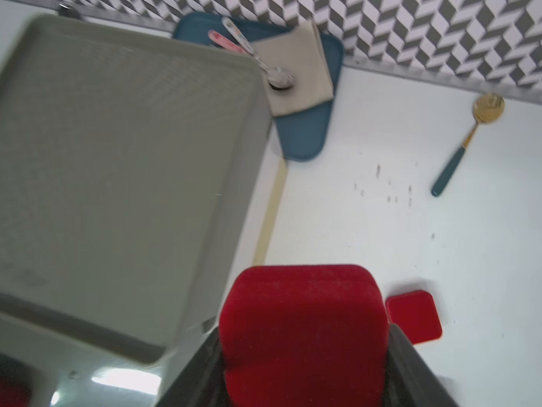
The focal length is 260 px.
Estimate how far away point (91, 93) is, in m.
0.19
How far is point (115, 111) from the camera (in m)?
0.18
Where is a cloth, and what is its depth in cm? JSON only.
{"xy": [292, 51], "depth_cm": 42.1}
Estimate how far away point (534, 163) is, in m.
0.39
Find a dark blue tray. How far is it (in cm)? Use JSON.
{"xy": [302, 127], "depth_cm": 40.9}
